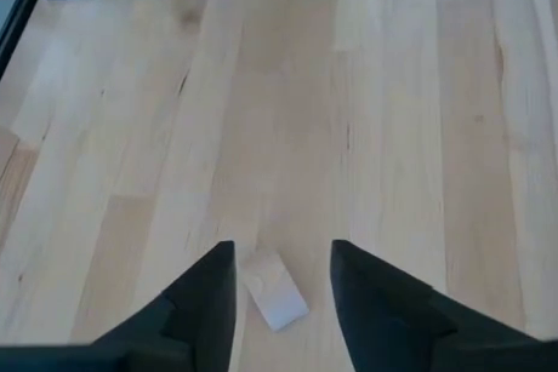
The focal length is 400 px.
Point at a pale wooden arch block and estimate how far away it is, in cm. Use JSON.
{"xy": [272, 288], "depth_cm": 27.7}
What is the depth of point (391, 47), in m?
0.368
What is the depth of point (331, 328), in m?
0.284
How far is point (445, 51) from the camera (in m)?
0.355
